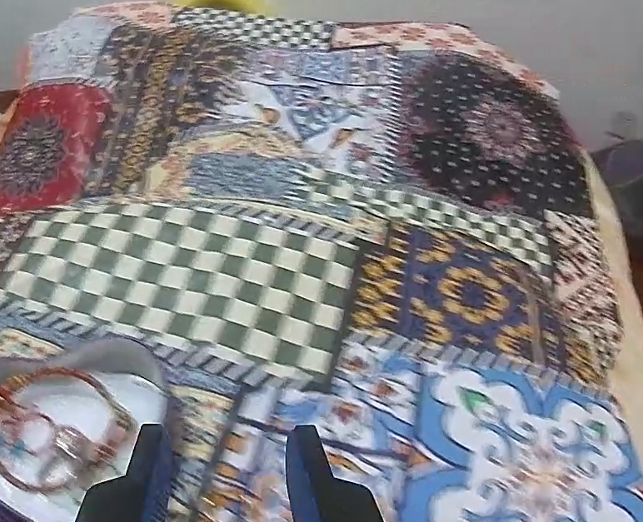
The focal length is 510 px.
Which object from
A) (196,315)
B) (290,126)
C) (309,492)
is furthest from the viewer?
(290,126)

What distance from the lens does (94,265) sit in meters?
0.28

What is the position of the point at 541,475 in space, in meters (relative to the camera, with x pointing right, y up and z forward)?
(0.107, -0.095, 0.210)

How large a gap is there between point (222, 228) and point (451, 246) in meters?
0.15

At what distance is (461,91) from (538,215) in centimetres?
19.4

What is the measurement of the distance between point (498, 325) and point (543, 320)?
35 millimetres

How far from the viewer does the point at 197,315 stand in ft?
0.87

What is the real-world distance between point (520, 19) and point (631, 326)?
1.11 meters

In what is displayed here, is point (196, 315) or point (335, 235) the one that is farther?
point (335, 235)

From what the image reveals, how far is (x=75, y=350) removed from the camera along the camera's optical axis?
8.11 inches

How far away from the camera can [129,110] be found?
57.5cm

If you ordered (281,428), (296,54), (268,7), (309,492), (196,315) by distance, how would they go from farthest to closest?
(268,7) → (296,54) → (196,315) → (281,428) → (309,492)

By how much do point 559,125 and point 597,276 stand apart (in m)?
0.25

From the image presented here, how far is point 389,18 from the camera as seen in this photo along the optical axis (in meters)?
1.30

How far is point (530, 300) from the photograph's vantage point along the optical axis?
1.015 ft

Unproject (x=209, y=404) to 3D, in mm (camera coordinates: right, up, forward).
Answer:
(-52, -67, 230)

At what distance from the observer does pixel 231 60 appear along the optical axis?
644mm

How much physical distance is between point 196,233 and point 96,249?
0.203ft

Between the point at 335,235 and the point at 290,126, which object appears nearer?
the point at 335,235

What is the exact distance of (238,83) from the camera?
1.904 ft

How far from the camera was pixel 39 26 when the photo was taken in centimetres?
132.1

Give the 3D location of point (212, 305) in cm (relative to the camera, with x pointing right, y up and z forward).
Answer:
(-5.8, -2.4, 27.0)

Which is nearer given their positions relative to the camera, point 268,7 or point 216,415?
point 216,415
